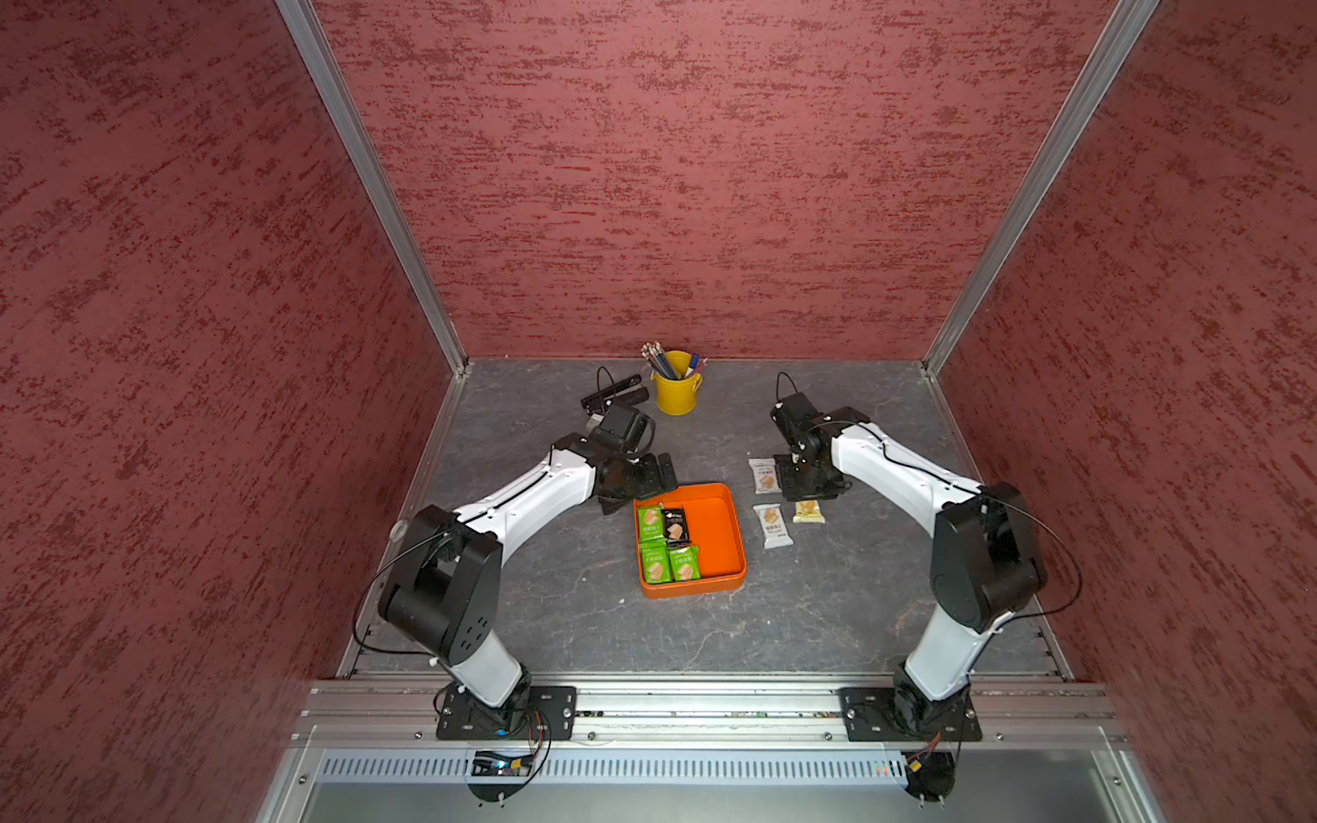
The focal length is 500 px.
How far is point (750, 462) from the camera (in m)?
1.04
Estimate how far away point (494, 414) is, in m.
1.13
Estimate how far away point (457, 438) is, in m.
1.10
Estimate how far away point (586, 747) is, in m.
0.74
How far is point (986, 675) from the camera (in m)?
0.81
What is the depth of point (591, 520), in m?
0.97
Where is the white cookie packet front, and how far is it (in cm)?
(770, 522), 94.8 cm
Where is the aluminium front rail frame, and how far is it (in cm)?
(1047, 752), 77.4 cm
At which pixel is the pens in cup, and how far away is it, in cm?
(655, 356), 101.8 cm
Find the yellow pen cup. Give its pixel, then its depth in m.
(675, 397), 1.106 m
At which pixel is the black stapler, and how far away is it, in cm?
(630, 391), 114.6 cm
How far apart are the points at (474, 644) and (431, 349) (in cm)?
86.0
